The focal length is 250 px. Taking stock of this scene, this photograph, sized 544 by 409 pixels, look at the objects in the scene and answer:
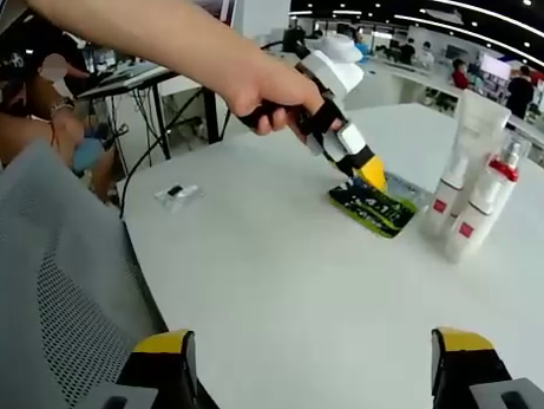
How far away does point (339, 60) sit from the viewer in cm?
23.7

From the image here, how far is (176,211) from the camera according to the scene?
1.077 ft

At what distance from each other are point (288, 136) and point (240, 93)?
305 mm

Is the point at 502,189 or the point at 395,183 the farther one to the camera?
the point at 395,183

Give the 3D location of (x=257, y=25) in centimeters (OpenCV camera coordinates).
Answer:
(-39.3, -318.1, 362.4)

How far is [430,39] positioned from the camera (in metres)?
3.851

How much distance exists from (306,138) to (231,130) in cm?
194.1

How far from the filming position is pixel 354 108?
2776 mm

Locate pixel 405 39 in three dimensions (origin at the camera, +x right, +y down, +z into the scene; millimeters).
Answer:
(2735, -3790, 4093)

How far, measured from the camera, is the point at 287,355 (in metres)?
0.174

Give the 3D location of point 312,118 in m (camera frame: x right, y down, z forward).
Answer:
(0.043, -0.099, 0.274)

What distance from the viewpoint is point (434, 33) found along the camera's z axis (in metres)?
3.713

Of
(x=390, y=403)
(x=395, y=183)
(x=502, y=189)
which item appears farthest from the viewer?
(x=395, y=183)

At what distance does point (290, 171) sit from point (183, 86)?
5.484 ft

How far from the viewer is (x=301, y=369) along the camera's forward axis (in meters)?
0.163

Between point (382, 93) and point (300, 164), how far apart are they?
2.596m

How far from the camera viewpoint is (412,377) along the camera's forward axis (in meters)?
0.142

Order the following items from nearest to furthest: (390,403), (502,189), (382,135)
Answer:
1. (390,403)
2. (502,189)
3. (382,135)

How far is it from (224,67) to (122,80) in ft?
0.798

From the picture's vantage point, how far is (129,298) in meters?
0.219

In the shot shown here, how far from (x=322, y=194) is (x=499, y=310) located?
0.281m

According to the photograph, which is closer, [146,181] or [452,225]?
[452,225]

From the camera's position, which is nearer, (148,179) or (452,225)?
(452,225)
